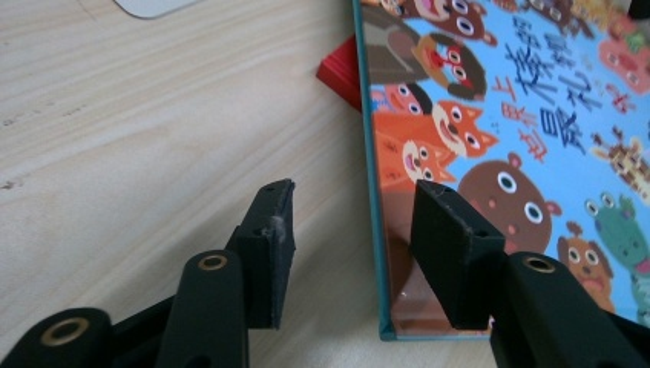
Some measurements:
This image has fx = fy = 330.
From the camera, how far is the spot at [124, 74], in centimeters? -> 14.2cm
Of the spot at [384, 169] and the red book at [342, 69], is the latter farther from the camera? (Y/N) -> Y
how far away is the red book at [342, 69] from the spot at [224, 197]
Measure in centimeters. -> 8.9cm
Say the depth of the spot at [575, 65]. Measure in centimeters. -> 20.9cm
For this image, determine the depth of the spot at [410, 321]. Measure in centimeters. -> 9.9cm
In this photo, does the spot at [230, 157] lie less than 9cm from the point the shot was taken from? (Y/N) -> N
